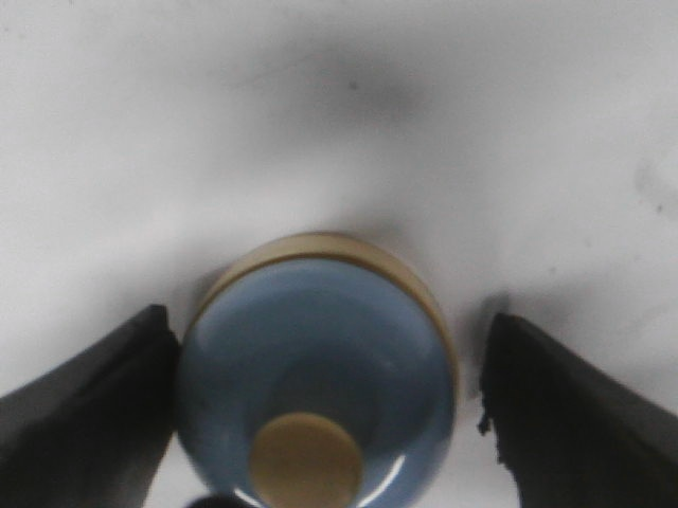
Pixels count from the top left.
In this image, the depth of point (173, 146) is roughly 121 millimeters.
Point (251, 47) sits 117 millimeters from the camera.
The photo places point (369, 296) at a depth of 97 millimeters.
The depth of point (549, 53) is 115 millimeters.
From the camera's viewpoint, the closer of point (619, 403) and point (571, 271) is point (619, 403).
